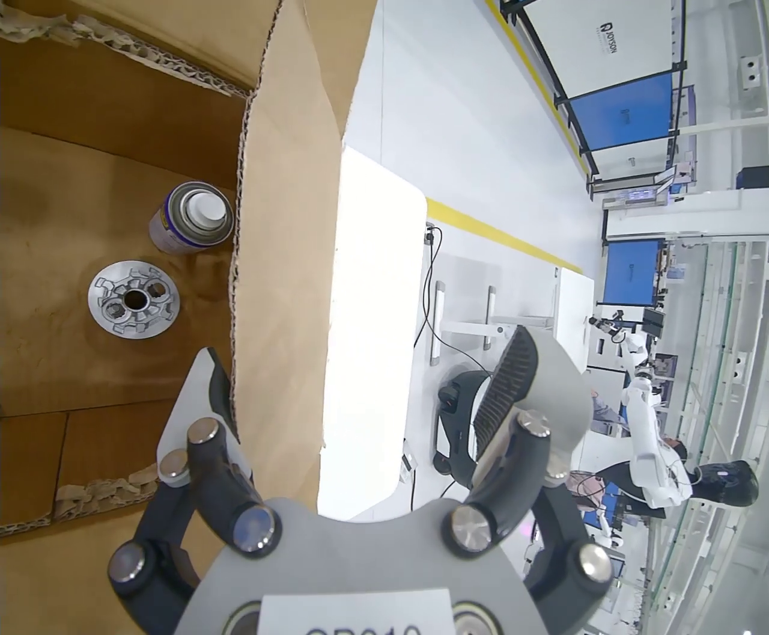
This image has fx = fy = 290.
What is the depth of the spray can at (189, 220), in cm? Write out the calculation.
Physical size ≈ 5.2 cm
Edge pixels: (177, 186), (201, 250)
Size in pixels = √((201 − 177)² + (250 − 186)²) = 68 px
Distance from the camera = focal length × physical size ÷ size in pixels = 290 × 5.2 ÷ 68 = 22.2 cm
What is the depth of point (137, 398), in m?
0.28
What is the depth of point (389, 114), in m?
1.26
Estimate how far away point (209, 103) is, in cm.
17.4
